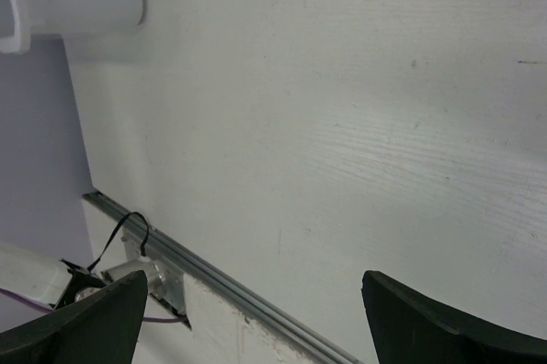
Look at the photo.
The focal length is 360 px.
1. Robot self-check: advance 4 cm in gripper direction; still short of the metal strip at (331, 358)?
yes
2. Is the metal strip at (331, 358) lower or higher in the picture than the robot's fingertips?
The metal strip at (331, 358) is lower in the picture.
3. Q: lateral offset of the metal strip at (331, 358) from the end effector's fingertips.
I'd say 8.0 cm right.
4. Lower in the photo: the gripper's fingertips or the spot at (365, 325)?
In the photo, the spot at (365, 325) appears lower than the gripper's fingertips.
